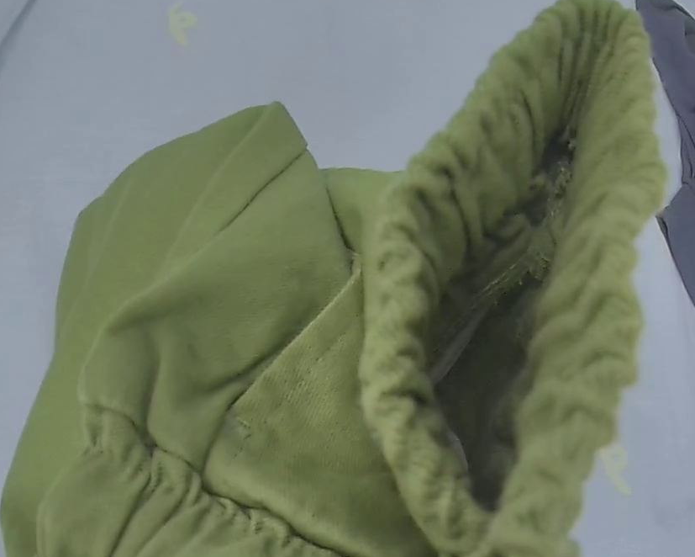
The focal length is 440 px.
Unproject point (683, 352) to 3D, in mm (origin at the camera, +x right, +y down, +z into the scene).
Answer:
(274, 48, 287)

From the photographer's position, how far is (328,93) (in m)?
0.316

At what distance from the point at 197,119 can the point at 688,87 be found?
1.610 ft

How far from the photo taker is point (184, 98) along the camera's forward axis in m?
0.299

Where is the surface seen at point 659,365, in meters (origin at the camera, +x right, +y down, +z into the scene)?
(0.241, 0.057, 0.279)

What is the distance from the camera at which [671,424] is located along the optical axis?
10.33 inches

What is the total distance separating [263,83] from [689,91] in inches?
17.45

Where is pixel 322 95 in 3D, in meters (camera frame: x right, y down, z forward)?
(-0.021, -0.127, 0.314)

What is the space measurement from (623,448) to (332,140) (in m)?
0.295

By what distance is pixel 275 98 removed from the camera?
308 mm

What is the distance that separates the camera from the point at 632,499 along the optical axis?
9.29 inches

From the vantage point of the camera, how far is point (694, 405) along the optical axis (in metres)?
0.271

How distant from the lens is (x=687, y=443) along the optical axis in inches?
10.15

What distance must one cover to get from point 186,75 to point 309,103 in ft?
0.289

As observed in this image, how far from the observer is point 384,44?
1.124 ft

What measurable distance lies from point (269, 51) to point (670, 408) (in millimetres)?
405

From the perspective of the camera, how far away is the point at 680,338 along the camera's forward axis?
0.291m
